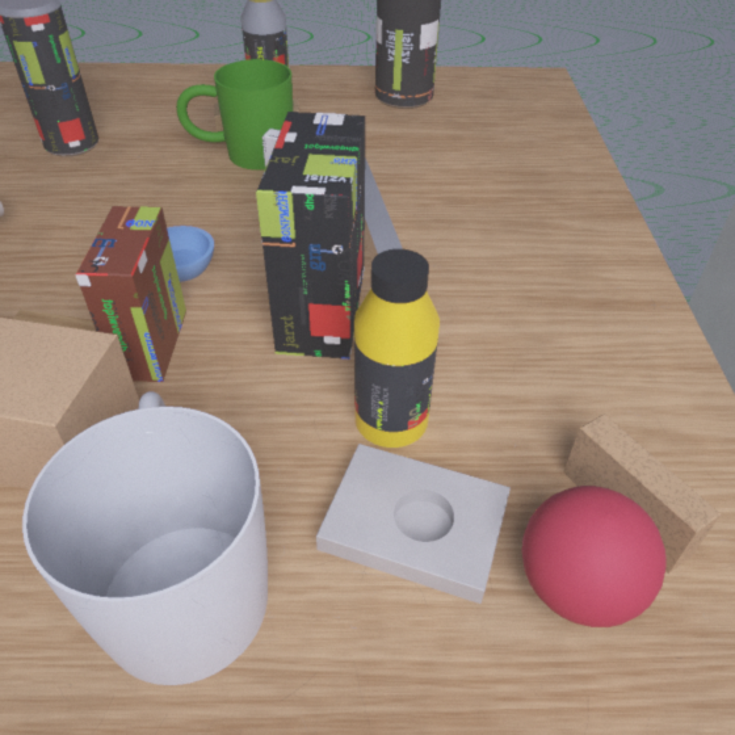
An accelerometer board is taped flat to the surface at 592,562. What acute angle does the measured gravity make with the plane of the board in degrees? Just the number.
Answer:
52
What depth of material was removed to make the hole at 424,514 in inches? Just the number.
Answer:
0.4
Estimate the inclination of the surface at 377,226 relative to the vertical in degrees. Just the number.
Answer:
89
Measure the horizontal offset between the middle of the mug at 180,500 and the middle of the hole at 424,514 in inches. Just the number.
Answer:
5.1
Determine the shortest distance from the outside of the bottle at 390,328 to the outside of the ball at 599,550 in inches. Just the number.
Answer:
3.6
